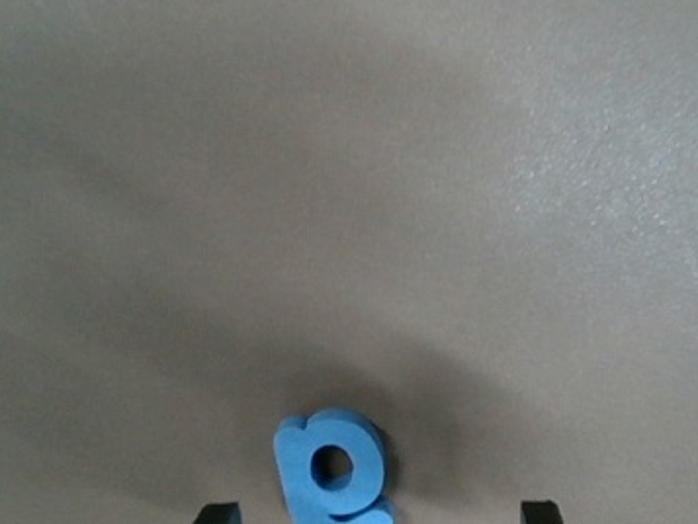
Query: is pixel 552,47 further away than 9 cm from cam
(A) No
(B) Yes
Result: B
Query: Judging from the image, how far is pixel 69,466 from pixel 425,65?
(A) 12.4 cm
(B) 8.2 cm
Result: A
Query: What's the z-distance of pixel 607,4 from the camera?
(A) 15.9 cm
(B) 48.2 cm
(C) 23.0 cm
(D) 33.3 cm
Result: A
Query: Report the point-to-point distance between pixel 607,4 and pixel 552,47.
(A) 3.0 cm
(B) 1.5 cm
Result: B
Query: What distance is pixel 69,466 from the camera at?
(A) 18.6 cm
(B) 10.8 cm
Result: A
